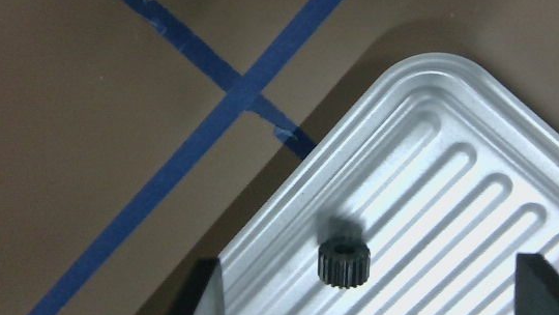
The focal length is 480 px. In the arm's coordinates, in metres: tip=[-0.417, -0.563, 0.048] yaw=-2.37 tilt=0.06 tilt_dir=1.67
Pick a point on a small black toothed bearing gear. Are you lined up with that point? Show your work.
Small black toothed bearing gear: pixel (343, 254)
Spot straight below the gripper: (362, 213)
Offset right in the image ~ -0.008 m
Offset up in the image ~ -0.014 m
Image right, in the arm's axes = (cos(yaw), sin(yaw)) = (cos(-2.37), sin(-2.37)) = (-0.717, -0.697)
Image up, in the arm's axes = (-sin(yaw), cos(yaw)) = (0.697, -0.717)
Move = offset right * image right + offset up * image up = -0.008 * (-0.717, -0.697) + (-0.014) * (0.697, -0.717) = (-0.004, 0.016) m
Goal = tip + move = (-0.417, -0.563) + (-0.004, 0.016) = (-0.421, -0.547) m
Length of the move = sqrt((-0.004)**2 + 0.016**2) = 0.016 m
Lined up (within 0.02 m)? 0.016 < 0.02, so yes
